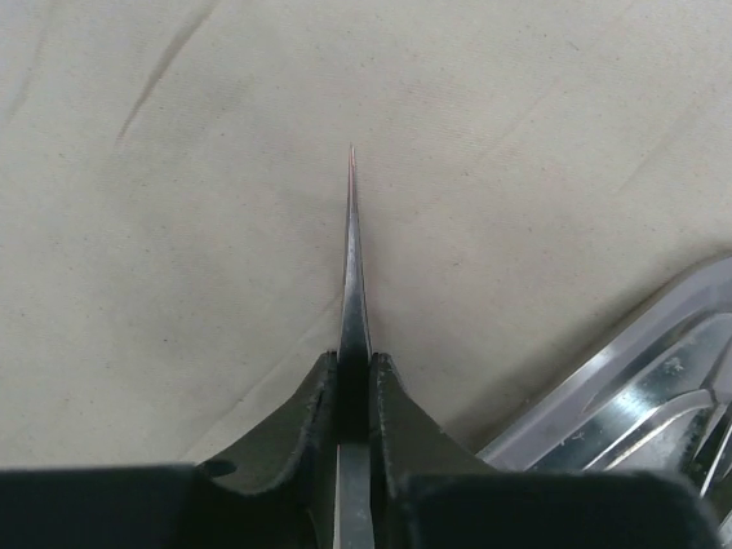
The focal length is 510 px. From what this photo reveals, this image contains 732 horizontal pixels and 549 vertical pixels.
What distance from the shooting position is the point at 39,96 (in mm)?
138

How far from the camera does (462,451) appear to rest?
0.080 meters

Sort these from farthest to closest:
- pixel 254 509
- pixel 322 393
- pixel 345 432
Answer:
pixel 345 432 → pixel 322 393 → pixel 254 509

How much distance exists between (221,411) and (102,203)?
2.70 inches

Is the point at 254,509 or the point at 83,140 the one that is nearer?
the point at 254,509

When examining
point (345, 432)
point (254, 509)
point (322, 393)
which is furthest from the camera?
point (345, 432)

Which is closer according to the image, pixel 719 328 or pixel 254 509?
pixel 254 509

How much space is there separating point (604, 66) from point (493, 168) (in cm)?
4.0

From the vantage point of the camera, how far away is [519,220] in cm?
14.1

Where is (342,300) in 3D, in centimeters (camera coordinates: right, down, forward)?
(-0.6, 0.7, 14.2)

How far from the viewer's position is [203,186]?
14.1 centimetres

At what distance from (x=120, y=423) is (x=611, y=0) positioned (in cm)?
18.4

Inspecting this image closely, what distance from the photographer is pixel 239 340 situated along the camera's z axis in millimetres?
148

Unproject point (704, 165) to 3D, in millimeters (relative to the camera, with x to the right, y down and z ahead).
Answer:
(96, -31, 137)

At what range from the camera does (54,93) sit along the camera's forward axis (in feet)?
0.453

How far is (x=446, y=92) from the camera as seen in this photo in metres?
0.136

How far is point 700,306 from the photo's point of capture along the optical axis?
140mm

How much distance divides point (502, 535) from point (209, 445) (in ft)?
0.458

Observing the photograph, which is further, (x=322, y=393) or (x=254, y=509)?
(x=322, y=393)

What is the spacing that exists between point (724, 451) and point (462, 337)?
0.299ft

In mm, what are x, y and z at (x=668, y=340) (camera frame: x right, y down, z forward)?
(89, 19, 143)

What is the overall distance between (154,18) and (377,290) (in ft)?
0.308

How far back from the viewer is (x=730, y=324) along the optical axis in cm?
14.2
